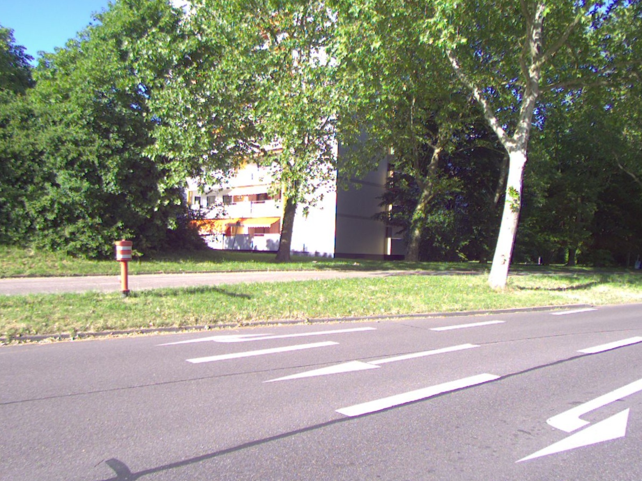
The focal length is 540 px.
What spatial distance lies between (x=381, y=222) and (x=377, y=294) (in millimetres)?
31281

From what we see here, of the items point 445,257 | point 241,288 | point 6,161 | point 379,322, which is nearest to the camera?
point 379,322

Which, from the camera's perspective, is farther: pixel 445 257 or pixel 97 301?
pixel 445 257

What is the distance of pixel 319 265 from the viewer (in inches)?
898

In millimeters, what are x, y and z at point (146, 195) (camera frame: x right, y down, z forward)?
(-6549, -1623, 19567)

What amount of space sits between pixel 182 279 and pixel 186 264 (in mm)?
3843

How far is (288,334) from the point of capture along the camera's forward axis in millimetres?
9948

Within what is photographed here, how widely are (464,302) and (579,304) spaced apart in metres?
5.02

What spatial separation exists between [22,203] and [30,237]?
1165 millimetres

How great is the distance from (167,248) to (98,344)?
43.4 ft

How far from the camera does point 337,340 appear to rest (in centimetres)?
944

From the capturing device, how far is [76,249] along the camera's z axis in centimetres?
1761

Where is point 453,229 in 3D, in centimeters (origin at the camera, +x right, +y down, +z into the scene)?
(842, -64, 3556)

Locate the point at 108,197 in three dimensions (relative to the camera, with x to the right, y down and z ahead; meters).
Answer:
(-7.72, -1.51, 18.79)

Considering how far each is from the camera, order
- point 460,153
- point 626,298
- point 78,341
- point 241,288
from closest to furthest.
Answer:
point 78,341 → point 241,288 → point 626,298 → point 460,153

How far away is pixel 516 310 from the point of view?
15603mm

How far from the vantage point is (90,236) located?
1781cm

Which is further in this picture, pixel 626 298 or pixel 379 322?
pixel 626 298

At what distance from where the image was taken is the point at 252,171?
49.3 metres

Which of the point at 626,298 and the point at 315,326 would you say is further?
the point at 626,298

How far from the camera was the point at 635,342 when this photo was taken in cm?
1043

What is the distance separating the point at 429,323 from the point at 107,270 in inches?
402

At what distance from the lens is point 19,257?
52.9 feet
